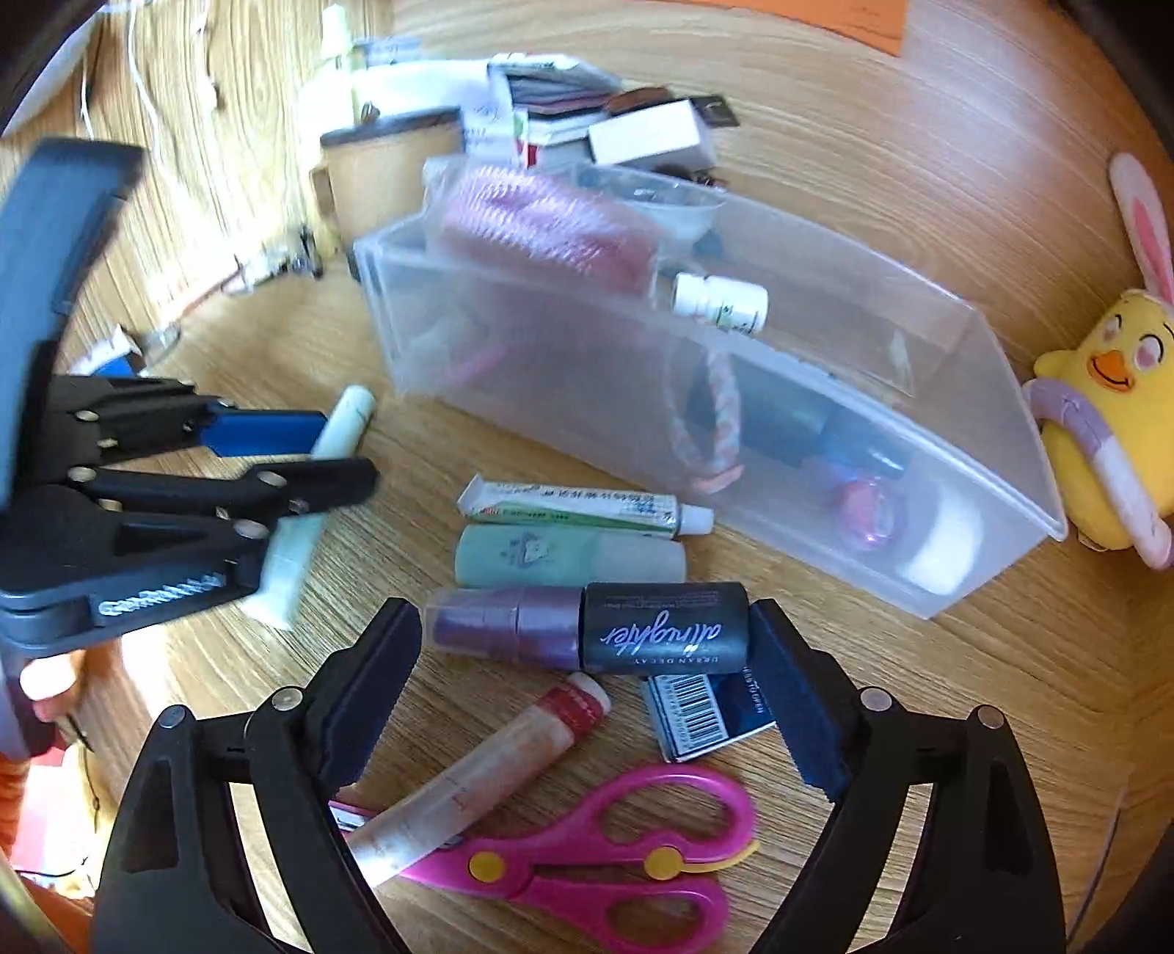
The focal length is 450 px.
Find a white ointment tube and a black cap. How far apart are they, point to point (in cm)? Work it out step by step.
White ointment tube: pixel (580, 506), depth ≈ 14.6 cm
Black cap: pixel (587, 631), depth ≈ 10.7 cm
Gap in the image plane ≈ 2.9 cm
Depth gap = 14.6 − 10.7 = 3.9 cm
Distance = √(gap in the image plane² + depth gap²) = √(2.9² + 3.9²) = 4.9 cm
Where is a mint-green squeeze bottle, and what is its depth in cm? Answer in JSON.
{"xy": [566, 558], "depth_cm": 13.5}
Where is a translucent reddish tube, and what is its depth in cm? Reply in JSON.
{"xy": [476, 777], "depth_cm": 9.1}
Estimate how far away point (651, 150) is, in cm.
22.7
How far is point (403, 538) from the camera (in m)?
0.152
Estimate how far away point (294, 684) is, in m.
0.115
